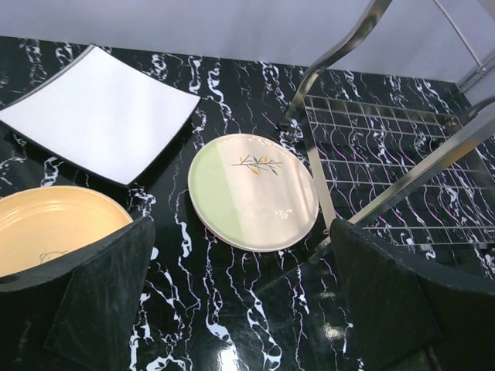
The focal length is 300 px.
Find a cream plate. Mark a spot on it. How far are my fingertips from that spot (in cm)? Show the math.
Where the fingertips would meet: pixel (244, 227), depth: about 14.9 cm
Cream plate: pixel (253, 192), depth: about 48.8 cm
Forward = object depth - fingertip depth = 48.8 - 14.9 = 33.9 cm
Right of the fingertips: about 0.9 cm
Down from the fingertips: about -1.2 cm
Total distance = sqrt(forward^2 + right^2 + down^2) = sqrt(33.9^2 + 0.9^2 + (-1.2)^2) = 33.9 cm
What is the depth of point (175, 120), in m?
0.488
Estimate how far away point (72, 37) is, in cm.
54.9
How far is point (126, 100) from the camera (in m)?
0.491
